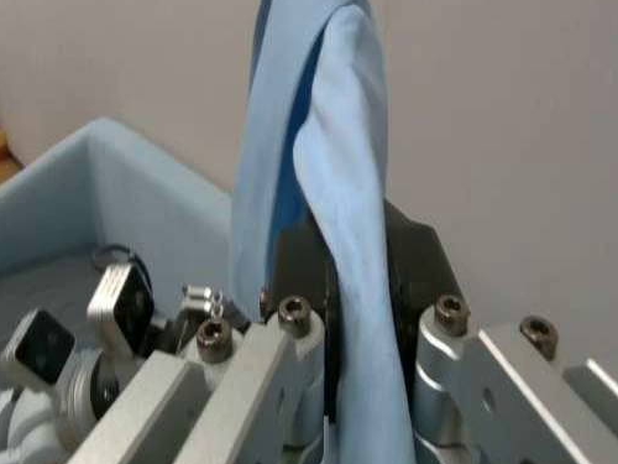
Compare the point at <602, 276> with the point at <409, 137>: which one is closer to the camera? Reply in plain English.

It looks like the point at <602, 276> is nearer.

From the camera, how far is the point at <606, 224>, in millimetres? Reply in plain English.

Roughly 527 mm.

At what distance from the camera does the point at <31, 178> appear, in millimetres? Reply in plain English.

It's about 1272 mm away.

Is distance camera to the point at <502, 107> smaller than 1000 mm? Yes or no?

yes

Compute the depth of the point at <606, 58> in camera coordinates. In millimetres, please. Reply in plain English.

491 mm.

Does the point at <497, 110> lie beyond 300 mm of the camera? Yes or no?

yes

